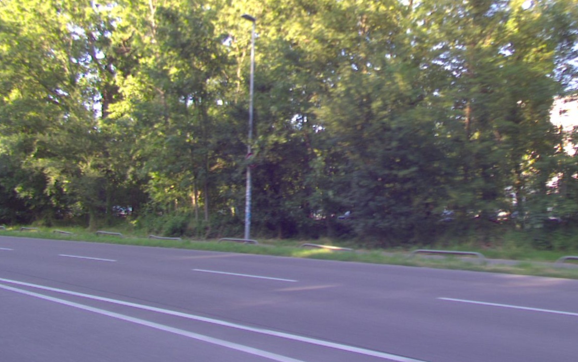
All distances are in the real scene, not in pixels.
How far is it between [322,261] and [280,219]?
7.56 meters

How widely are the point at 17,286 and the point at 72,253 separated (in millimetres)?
7572

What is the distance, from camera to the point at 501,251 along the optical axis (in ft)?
46.5

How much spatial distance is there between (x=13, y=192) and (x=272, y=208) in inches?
864

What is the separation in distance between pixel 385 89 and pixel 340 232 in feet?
27.6

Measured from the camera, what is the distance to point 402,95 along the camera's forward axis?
16123 millimetres

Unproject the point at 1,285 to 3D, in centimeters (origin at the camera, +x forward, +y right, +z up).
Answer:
(1015, -523, -187)

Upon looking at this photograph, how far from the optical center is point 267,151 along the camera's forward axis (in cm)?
1902

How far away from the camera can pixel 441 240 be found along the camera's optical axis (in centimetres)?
1951

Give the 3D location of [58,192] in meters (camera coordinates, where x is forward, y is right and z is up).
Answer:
(33.29, -13.81, -0.68)

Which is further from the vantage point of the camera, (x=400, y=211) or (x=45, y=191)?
(x=45, y=191)

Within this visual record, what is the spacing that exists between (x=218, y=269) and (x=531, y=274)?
665 cm

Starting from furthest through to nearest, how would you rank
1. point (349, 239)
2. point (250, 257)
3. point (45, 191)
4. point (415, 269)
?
point (45, 191)
point (349, 239)
point (250, 257)
point (415, 269)

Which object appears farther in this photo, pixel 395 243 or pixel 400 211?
pixel 395 243

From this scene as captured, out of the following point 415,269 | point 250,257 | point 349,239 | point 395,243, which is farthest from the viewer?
point 349,239

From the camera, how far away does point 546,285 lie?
8.62m

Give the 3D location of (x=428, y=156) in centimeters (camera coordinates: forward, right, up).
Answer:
(1601, 440, 74)

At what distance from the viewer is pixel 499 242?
602 inches

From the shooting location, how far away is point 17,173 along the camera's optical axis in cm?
3234

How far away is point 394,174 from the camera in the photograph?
15.3 m

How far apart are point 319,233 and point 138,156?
54.6 feet

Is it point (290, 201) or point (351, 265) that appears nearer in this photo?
point (351, 265)

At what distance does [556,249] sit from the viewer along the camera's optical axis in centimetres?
1394
